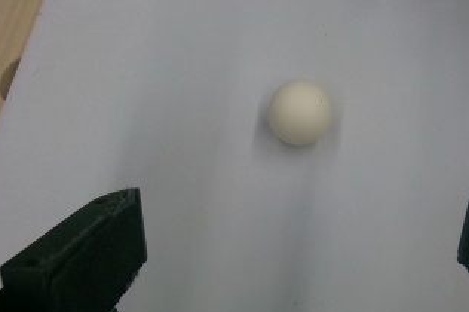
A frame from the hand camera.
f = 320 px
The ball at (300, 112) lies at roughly 188mm from the camera.
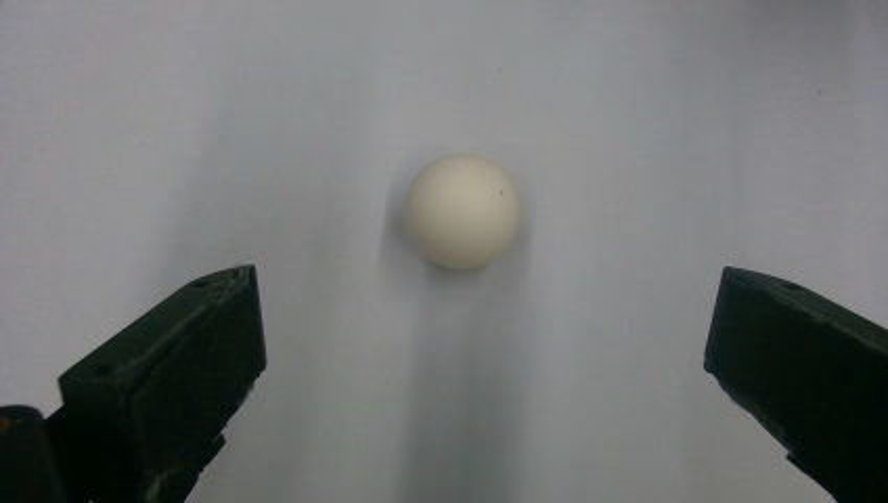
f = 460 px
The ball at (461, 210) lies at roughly 145mm from the camera.
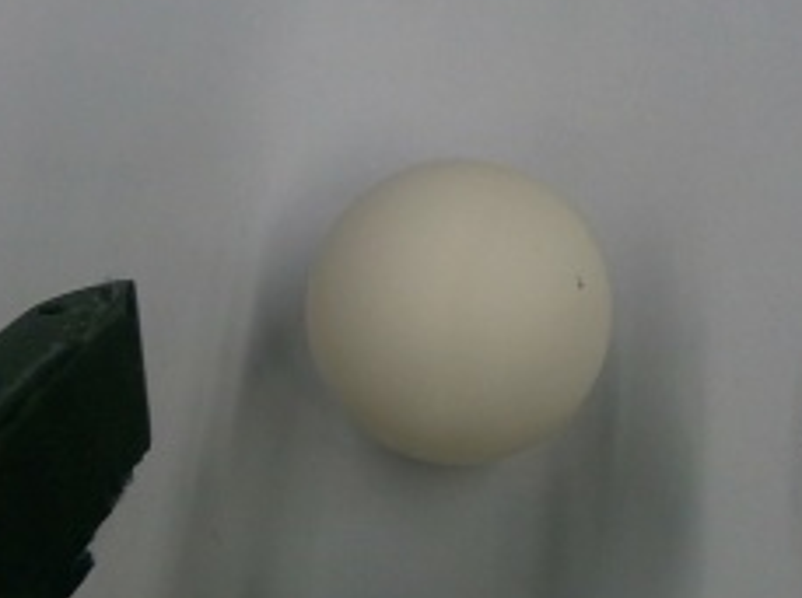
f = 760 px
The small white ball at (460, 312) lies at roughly 87mm from the camera.
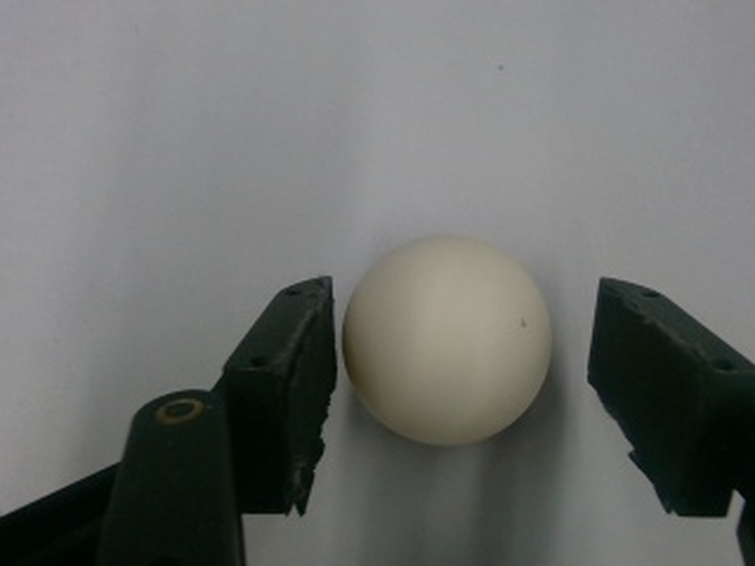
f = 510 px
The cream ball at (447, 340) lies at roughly 75mm from the camera.
